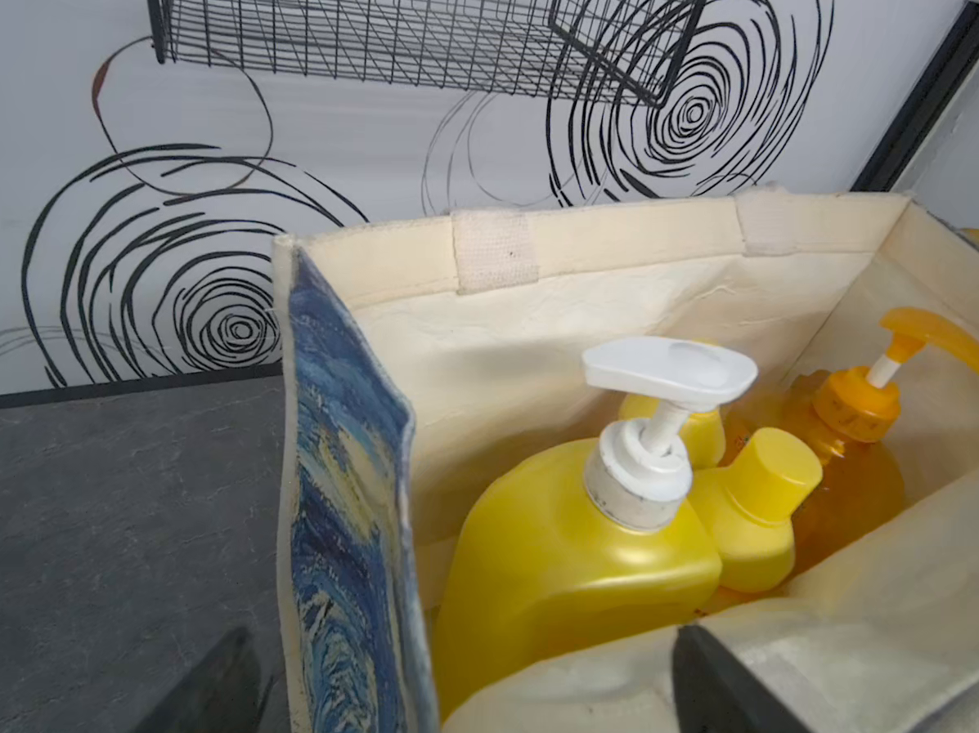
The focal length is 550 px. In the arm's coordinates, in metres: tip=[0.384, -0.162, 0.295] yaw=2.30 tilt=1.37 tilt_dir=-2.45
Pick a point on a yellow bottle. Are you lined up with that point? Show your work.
Yellow bottle: at (558, 569)
Going straight down, the gripper lands at: (450, 681)
Gap right in the picture ≈ 0.050 m
Gap up in the picture ≈ 0.064 m
Picture right, in the arm's axes = (cos(yaw), sin(yaw)) = (cos(2.30), sin(2.30)) = (-0.666, 0.746)
Picture up, in the arm's axes = (-sin(yaw), cos(yaw)) = (-0.746, -0.666)
Move = gap right × picture right + gap up × picture up = 0.050 × (-0.666, 0.746) + 0.064 × (-0.746, -0.666) = (-0.081, -0.005) m
Goal = tip + move = (0.384, -0.162) + (-0.081, -0.005) = (0.303, -0.167) m
Length of the move = √((-0.081)² + (-0.005)²) = 0.081 m
Lined up (within 0.02 m)? 0.081 ≥ 0.02, so no
